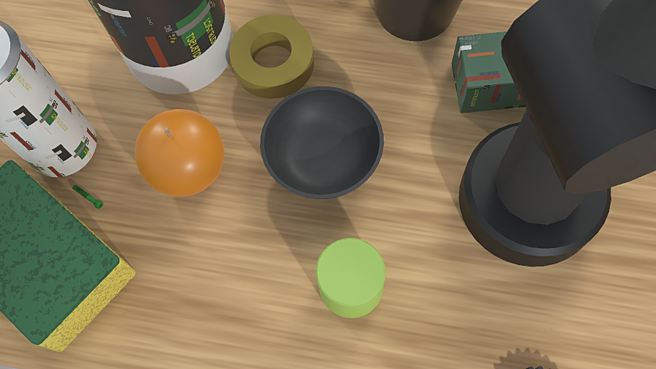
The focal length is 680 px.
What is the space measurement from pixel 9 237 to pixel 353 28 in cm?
29.9

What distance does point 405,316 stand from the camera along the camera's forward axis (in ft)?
1.517

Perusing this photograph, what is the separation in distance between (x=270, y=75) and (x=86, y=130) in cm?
14.1

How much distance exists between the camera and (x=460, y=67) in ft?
1.631

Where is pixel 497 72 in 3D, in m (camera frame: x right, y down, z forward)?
(0.121, -0.079, 0.483)

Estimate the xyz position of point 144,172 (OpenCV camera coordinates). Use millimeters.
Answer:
(-125, -8, 464)

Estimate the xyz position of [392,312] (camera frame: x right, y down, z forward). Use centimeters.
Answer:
(4.4, 8.8, 46.4)

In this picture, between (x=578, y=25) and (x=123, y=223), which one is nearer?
(x=578, y=25)

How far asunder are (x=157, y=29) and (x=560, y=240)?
0.300 meters

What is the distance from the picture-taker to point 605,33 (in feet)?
0.978

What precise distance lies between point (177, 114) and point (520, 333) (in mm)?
276

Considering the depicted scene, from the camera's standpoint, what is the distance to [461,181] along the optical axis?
1.576 feet

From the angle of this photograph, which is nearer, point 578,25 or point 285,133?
point 578,25

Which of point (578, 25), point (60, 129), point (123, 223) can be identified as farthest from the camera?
point (123, 223)

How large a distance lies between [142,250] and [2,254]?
3.57 inches

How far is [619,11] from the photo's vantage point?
11.55 inches

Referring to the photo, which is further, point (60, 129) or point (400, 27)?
point (400, 27)

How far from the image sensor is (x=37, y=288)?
439 mm

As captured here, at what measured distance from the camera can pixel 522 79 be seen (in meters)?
0.335

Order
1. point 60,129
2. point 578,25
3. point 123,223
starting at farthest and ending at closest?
point 123,223
point 60,129
point 578,25

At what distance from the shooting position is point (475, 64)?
48.7 centimetres

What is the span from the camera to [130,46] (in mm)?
476

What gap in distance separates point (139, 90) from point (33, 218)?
0.442ft
